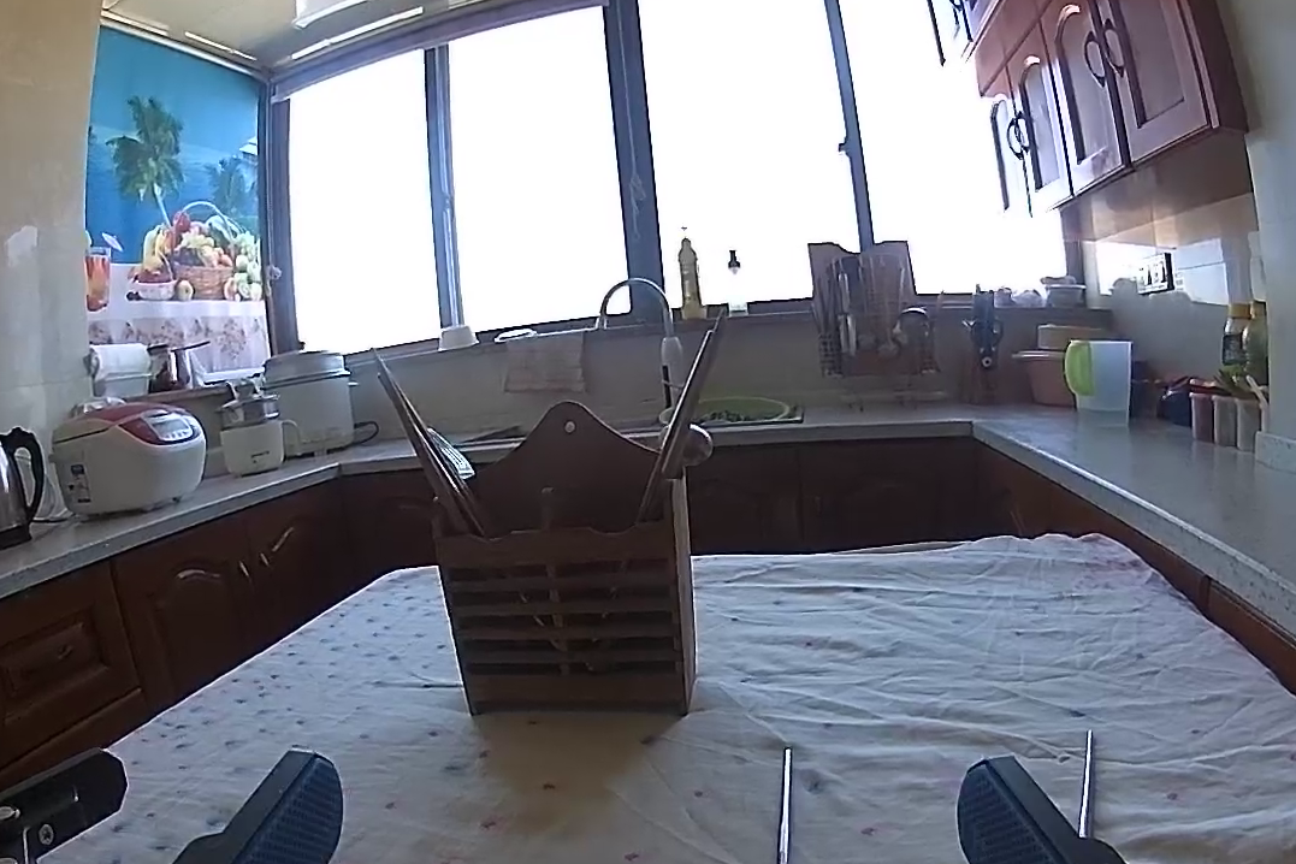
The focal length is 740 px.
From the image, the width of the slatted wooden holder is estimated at 14.9 cm.
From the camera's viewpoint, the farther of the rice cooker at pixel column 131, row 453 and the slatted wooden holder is the rice cooker.
